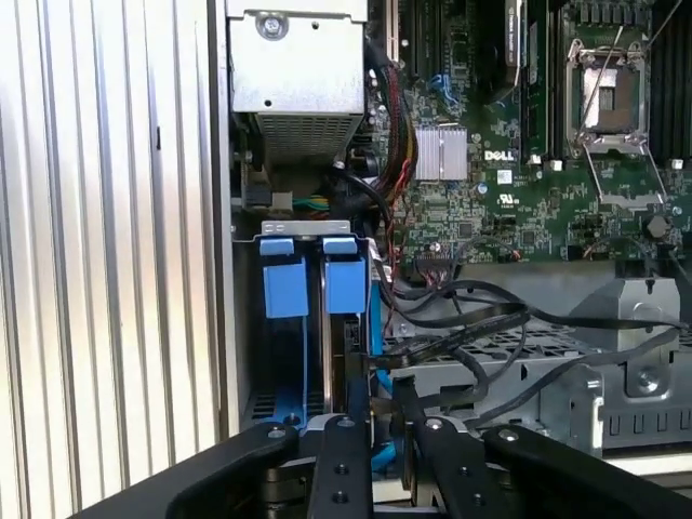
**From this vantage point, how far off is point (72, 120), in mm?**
Maybe 336 millimetres.

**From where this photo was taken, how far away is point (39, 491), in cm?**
Close to 34.4 centimetres.

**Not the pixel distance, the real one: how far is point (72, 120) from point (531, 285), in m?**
roughly 0.413 metres

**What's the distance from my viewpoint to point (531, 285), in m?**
The depth is 0.391 metres.

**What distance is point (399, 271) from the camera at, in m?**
Its depth is about 0.365 metres.

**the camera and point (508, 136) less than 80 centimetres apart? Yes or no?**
Yes.

